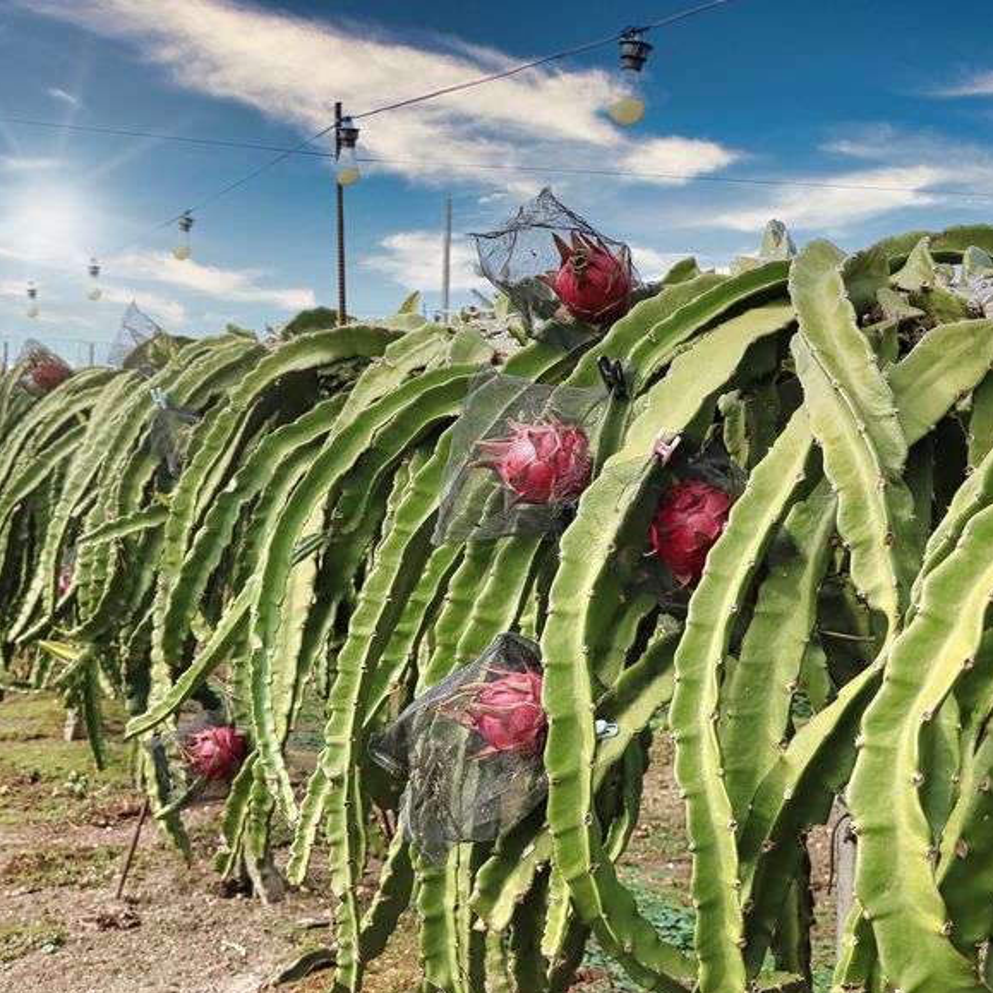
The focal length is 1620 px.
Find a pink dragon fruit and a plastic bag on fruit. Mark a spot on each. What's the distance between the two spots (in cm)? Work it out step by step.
Pink dragon fruit: at (541, 460), depth ≈ 165.1 cm
Plastic bag on fruit: at (470, 748), depth ≈ 159.8 cm
Difference across the image ≈ 29.4 cm
Depth difference = 165.1 − 159.8 = 5.3 cm
Straight-line distance = √(difference across the image² + depth difference²) = √(29.4² + 5.3²) = 29.9 cm
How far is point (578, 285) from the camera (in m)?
1.858
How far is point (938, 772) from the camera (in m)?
1.264
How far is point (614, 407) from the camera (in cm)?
169.7
